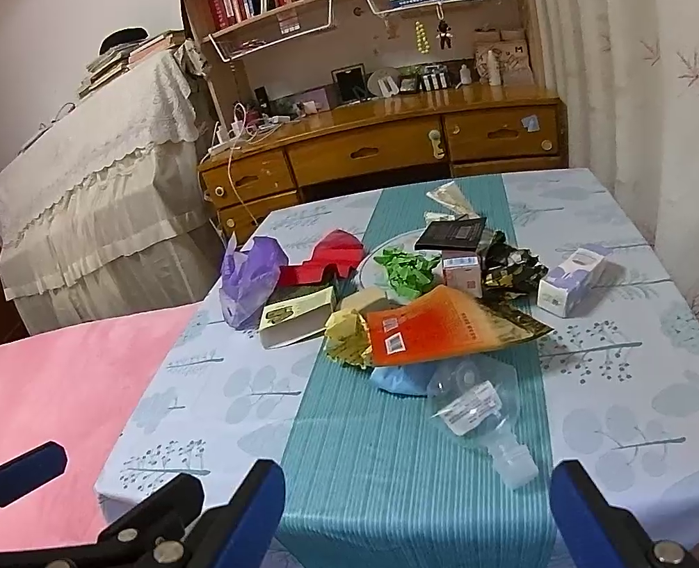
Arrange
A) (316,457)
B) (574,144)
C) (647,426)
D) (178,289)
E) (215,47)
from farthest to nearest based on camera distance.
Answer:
(178,289) > (215,47) > (574,144) > (316,457) > (647,426)

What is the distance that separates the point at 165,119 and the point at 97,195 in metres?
0.41

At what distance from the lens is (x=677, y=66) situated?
0.36m

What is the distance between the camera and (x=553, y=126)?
1.06 meters

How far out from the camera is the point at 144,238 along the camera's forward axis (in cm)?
145.7

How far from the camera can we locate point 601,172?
763 millimetres

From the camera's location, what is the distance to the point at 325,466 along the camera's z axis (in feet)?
1.07

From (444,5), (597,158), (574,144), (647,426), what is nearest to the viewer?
(647,426)

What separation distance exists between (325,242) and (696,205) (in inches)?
20.25

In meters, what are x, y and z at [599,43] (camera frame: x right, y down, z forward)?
(0.461, -0.508, 0.647)

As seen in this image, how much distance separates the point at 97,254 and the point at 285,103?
3.155ft

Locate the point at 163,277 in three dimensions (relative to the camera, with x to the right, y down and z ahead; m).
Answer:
(-0.725, -0.045, 1.547)

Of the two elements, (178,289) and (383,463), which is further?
(178,289)

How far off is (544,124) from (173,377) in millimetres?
1107

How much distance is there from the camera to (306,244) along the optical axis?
69.5cm

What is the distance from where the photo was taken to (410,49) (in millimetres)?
1470

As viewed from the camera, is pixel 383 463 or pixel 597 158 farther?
pixel 597 158

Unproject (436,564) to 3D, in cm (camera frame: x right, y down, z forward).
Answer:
(6.3, 22.3, 28.1)

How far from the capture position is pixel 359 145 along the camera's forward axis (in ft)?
4.06

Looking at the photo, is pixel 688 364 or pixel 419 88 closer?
pixel 688 364

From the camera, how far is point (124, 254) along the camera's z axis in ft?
4.95

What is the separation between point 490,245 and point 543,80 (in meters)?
1.10

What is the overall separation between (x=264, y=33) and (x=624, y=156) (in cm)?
136.0
